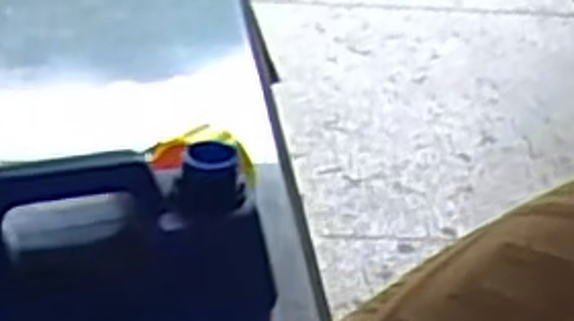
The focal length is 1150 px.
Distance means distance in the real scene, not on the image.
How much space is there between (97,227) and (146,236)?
0.029 meters

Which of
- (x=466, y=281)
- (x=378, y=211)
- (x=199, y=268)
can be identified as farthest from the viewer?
(x=378, y=211)

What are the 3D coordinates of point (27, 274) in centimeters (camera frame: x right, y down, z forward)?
(-14.7, 6.5, 64.5)

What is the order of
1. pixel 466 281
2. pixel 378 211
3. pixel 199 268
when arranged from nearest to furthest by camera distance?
pixel 466 281
pixel 199 268
pixel 378 211

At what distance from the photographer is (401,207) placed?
2.823 meters

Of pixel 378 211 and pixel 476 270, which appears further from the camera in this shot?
pixel 378 211

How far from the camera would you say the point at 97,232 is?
2.164ft

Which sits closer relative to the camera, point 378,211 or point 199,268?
point 199,268

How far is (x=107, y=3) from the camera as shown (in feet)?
5.617

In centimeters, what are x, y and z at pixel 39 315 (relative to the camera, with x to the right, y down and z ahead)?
(-14.1, 8.8, 64.8)

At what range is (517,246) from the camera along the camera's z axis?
0.245 m

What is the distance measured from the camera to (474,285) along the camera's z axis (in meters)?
0.244

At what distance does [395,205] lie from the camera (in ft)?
9.279

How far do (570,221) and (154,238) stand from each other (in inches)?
17.48

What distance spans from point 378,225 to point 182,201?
209.6 centimetres

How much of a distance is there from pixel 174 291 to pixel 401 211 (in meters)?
2.155

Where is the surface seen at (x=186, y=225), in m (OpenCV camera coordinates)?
(-0.058, 0.038, 0.664)

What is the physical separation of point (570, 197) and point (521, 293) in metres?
0.028

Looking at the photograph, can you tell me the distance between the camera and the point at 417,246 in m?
2.716

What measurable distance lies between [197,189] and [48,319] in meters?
0.114

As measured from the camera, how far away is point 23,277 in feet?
2.116

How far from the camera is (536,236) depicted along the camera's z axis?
9.67 inches
